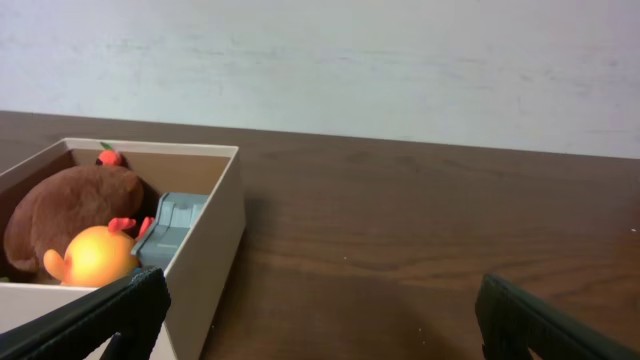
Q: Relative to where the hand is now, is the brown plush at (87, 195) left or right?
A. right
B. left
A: B
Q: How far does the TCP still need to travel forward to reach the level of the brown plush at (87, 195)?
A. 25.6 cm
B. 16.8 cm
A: B
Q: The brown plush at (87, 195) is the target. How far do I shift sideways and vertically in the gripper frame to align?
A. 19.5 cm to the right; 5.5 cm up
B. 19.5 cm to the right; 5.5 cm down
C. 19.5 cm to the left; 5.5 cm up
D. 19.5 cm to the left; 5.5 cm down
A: D
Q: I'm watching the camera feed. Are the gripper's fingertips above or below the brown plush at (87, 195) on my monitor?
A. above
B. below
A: B
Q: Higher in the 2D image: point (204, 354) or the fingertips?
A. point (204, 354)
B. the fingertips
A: B
